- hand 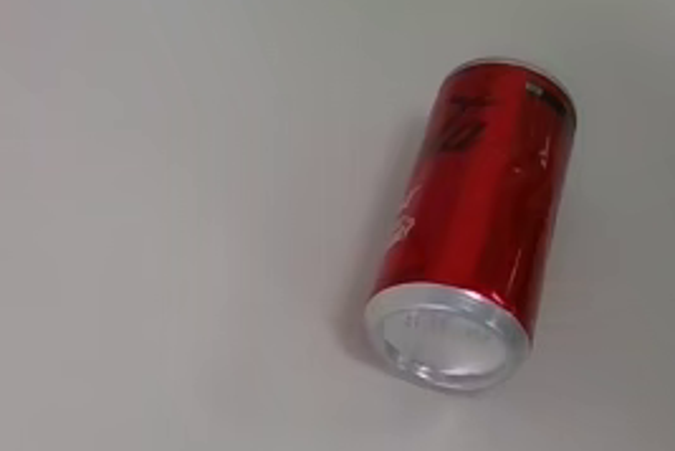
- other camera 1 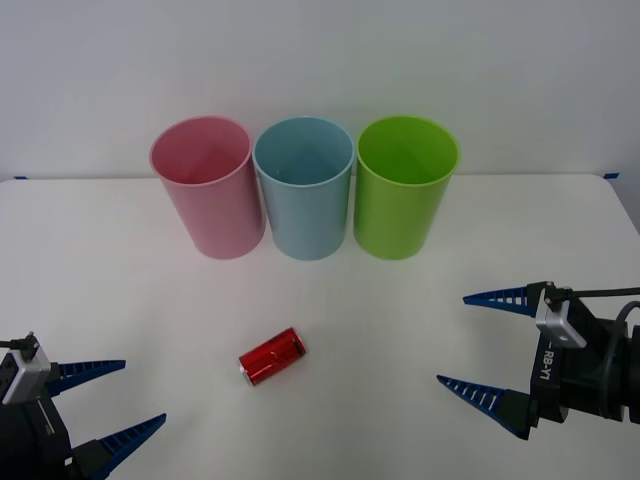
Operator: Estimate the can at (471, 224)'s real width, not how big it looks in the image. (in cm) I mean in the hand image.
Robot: 4.7
